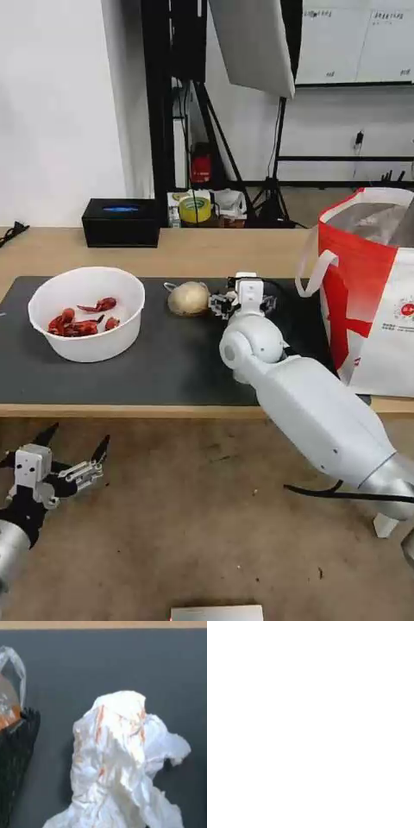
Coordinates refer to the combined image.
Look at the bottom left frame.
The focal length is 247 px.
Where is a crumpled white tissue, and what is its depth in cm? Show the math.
Pixel: (115, 785)
Edge pixels: (70, 778), (181, 815)
Size in pixels = sqrt((181 - 70)^2 + (815 - 778)^2) = 117 px
Actual size: about 5.0 cm
Distance from the camera = focal length * actual size / size in pixels = 247 * 5.0 / 117 = 10.6 cm
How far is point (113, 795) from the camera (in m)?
0.103
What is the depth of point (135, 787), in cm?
10.0
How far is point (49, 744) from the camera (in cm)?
14.4
